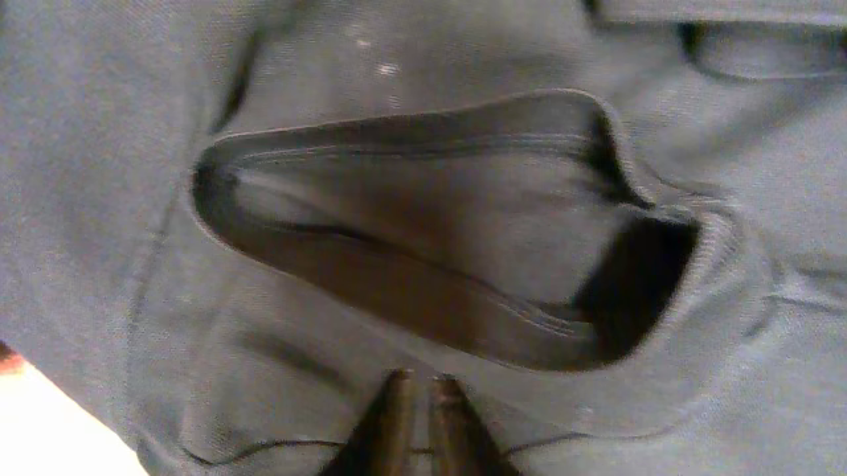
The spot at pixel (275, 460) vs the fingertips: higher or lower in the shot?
lower
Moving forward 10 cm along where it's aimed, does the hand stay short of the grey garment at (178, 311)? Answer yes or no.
no
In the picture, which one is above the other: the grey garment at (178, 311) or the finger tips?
the grey garment at (178, 311)
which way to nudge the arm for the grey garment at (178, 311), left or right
left
